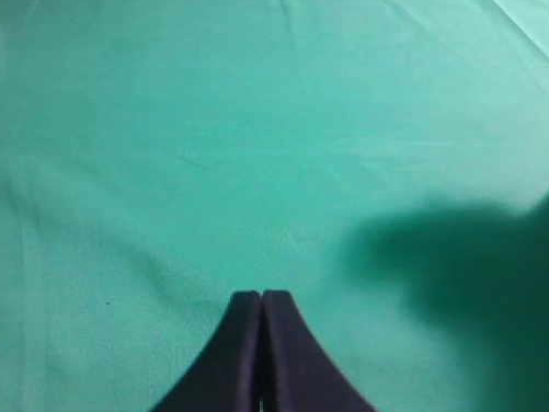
Q: At what distance from the camera does the surface at 172,344 appear in mm? Leave out the unit.
A: 253
Q: How much distance separates the camera from the surface at 477,173 in mm? Leave out the unit.
A: 353
Q: What's the as-the-crow-flies distance from the surface at 477,173 to the surface at 489,215 in mm? Leave out the unit.
A: 37
Q: Which sits further from the lens, the surface at 480,278 or the surface at 251,81?
A: surface at 251,81
Q: The surface at 480,278 is how far from the surface at 434,341 in mm? Leave out the unit.
A: 50
Q: How much farther into the scene does the surface at 466,127 lie than the surface at 434,341 in mm? Leave out the unit.
A: 118
